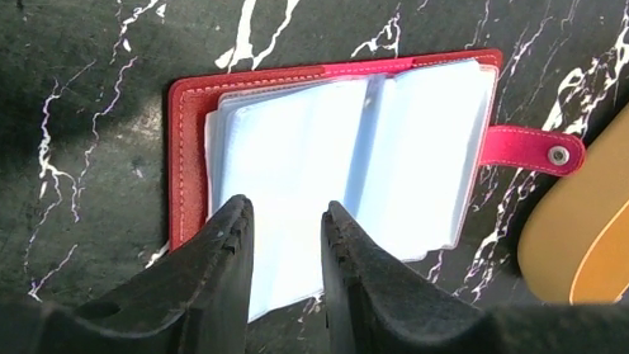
To slide the red wallet at pixel [525, 147] away from the centre of the photo, which side of it should you push on, left or right?
A: right B: left
B

If the wrist turned the camera toward the red wallet at pixel [525, 147], would it be turning right or left?
A: right B: left
A

